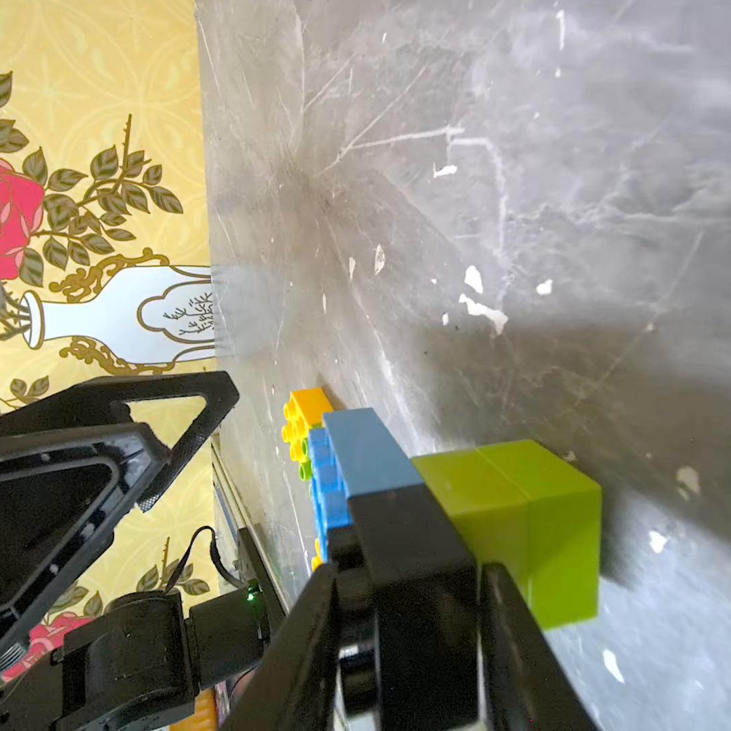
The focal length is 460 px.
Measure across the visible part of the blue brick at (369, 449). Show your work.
Physical size ≈ 1.8 cm
Endpoints: (336, 460), (395, 441)
Apparent size = √((395 - 336)² + (460 - 441)²) = 62 px
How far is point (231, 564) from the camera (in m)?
0.534
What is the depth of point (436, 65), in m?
0.165
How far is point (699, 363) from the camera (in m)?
0.097
